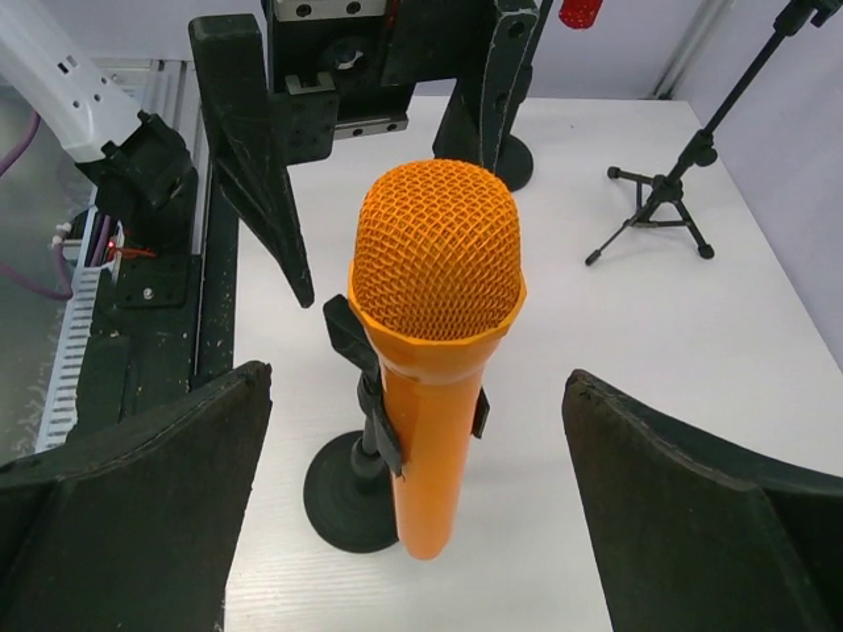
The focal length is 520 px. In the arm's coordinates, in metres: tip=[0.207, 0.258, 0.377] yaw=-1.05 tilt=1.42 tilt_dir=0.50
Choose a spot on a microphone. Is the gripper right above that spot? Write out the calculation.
Microphone: at (436, 277)
Spot straight below the gripper: (414, 377)
Error right in the image ≈ 0.001 m
Error up in the image ≈ 0.009 m
Image right, in the arm's axes = (cos(yaw), sin(yaw)) = (cos(-1.05), sin(-1.05)) = (0.498, -0.867)
Image up, in the arm's axes = (-sin(yaw), cos(yaw)) = (0.867, 0.498)
Move = error right × image right + error up × image up = 0.001 × (0.498, -0.867) + 0.009 × (0.867, 0.498) = (0.008, 0.004) m
New position = tip + move = (0.207, 0.258) + (0.008, 0.004) = (0.215, 0.262) m
Length of the move = √(0.008² + 0.004²) = 0.009 m
Lined up (within 0.02 m)? 0.009 < 0.02, so yes
